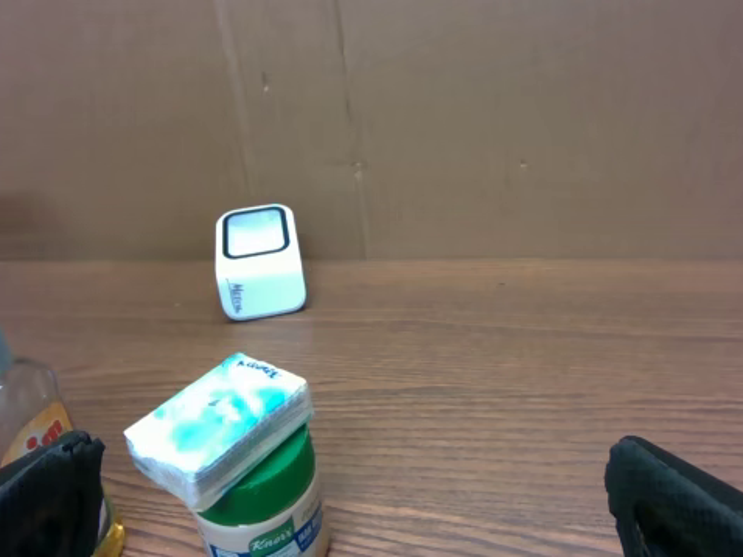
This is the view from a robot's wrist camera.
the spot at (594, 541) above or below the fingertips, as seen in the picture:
below
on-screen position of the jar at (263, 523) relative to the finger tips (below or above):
below
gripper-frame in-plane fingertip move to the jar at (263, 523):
left by 4.9 cm and down by 13.1 cm
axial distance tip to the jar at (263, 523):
9.2 cm
